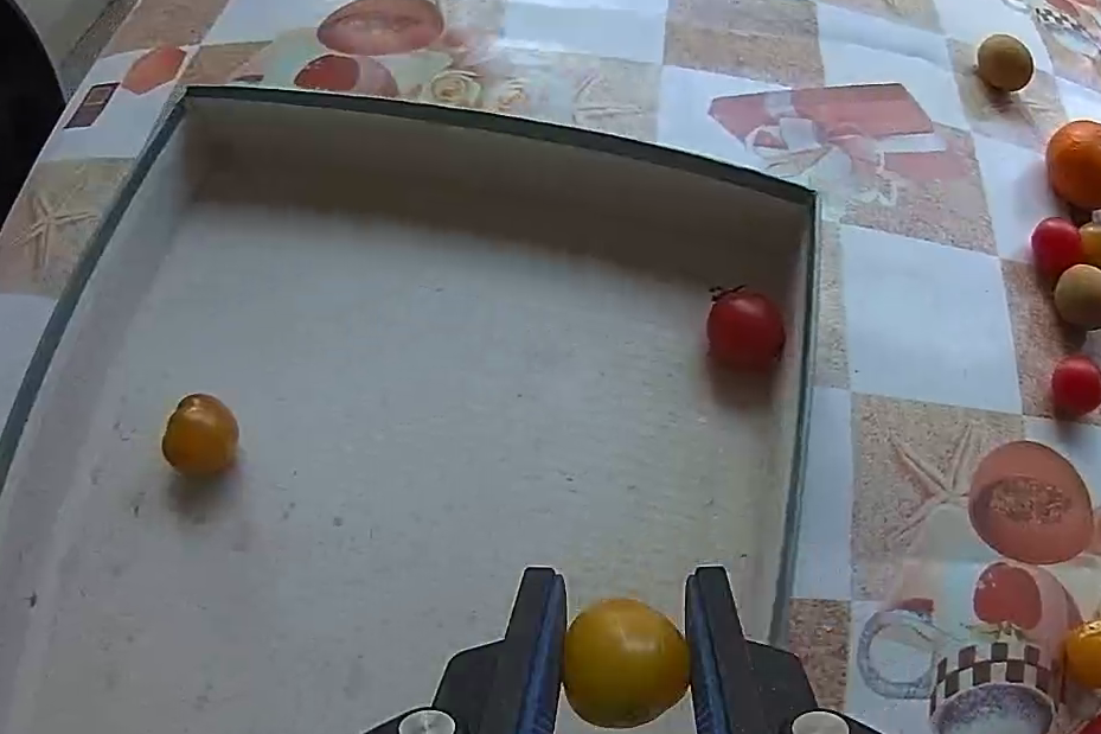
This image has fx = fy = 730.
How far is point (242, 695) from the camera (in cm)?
16.1
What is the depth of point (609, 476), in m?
0.196
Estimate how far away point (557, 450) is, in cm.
19.7
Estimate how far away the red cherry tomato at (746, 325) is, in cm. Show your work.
Actual span ≈ 2.2 cm
Edges: (746, 289), (746, 369)
Span in pixels = 369 - 289 = 80 px
Distance = focal length × actual span / span in pixels = 730 × 2.2 / 80 = 20.1 cm
